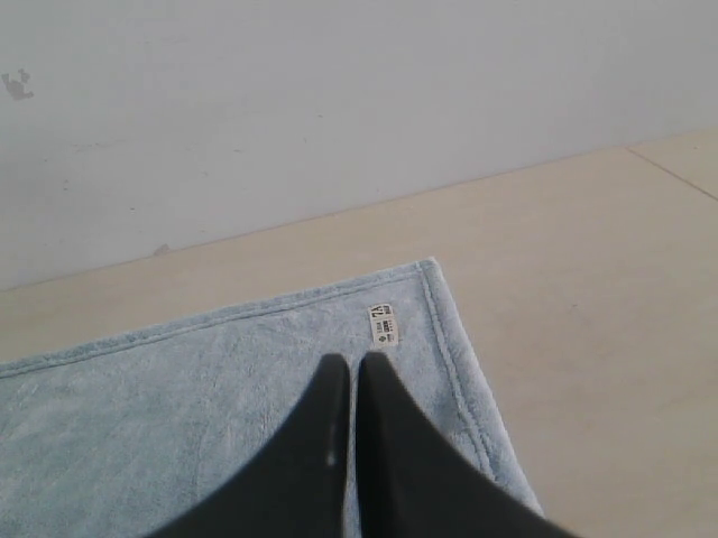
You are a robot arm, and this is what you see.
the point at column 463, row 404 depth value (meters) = 0.371
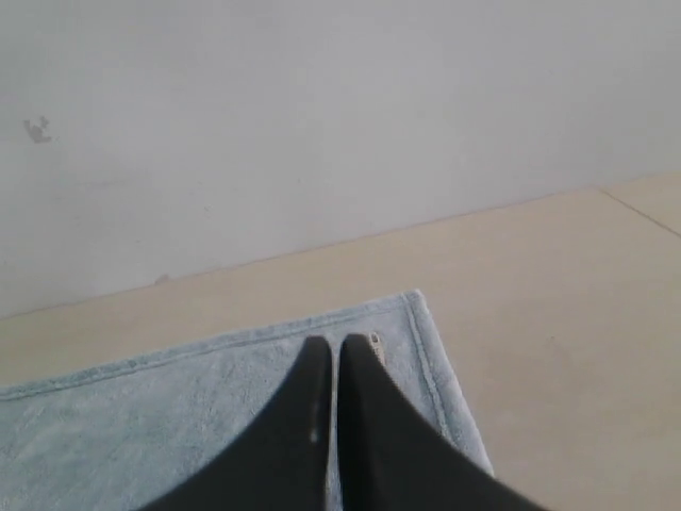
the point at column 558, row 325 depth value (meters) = 0.453
